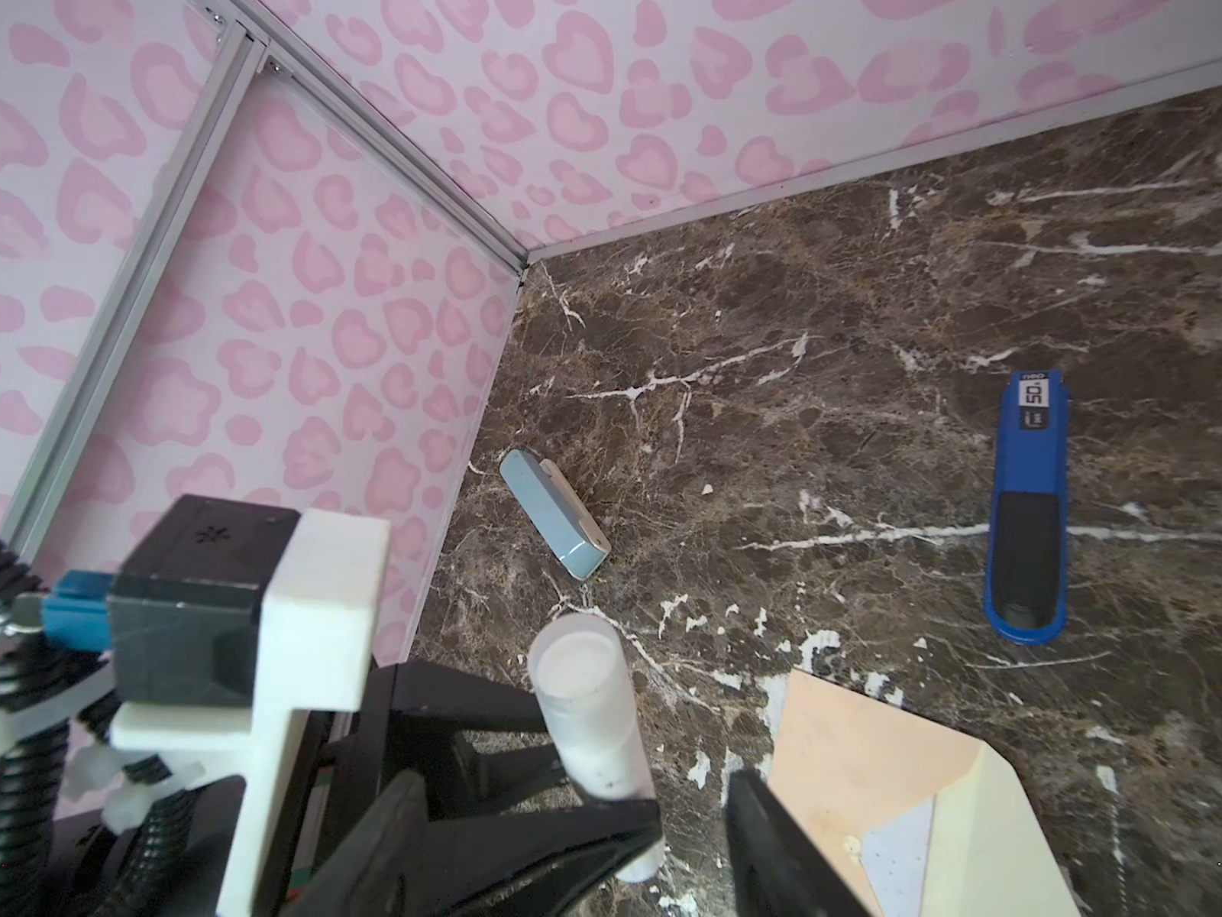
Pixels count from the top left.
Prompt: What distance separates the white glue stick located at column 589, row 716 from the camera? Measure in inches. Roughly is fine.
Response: about 5 in

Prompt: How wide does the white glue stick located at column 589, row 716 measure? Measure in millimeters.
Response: about 24 mm

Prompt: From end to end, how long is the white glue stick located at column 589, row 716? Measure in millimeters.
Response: about 51 mm

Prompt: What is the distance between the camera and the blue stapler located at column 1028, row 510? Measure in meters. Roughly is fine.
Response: about 0.28 m

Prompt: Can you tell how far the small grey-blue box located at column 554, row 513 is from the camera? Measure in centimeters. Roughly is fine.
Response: about 51 cm

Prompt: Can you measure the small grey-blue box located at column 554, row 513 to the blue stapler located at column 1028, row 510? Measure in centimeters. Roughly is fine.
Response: about 35 cm

